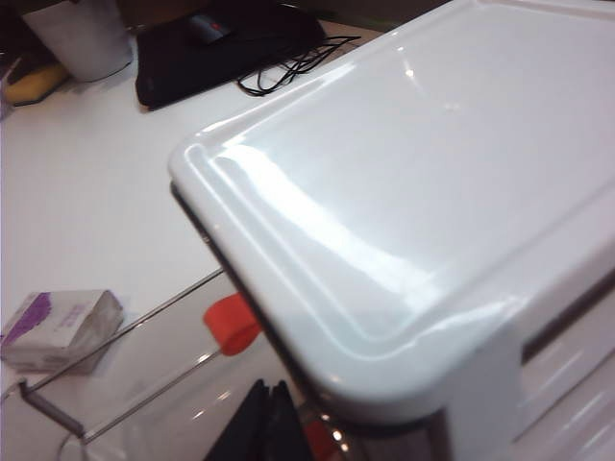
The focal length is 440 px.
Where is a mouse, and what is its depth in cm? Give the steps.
Position in the image: (206, 29)
Endpoints: (198, 41), (214, 19)
Span in pixels = sqrt((214 - 198)^2 + (41 - 19)^2) = 27 px
True span ≈ 4.5 cm
Depth = focal length * true span / span in pixels = 440 * 4.5 / 27 = 73.3 cm
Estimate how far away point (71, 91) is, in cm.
77.9
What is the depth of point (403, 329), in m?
0.087
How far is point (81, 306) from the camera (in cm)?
30.4
